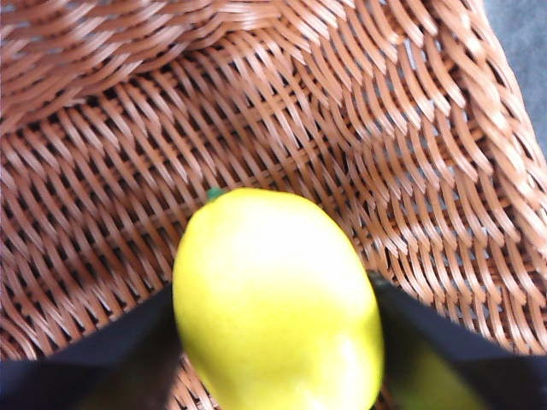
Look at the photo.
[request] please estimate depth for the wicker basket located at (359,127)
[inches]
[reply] 5
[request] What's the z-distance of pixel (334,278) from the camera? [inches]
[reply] 4
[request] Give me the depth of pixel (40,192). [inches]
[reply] 5
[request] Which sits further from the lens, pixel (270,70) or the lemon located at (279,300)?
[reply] pixel (270,70)
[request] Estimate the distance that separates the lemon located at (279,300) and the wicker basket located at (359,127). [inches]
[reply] 3
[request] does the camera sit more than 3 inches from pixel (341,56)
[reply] yes
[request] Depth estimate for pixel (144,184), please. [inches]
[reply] 5
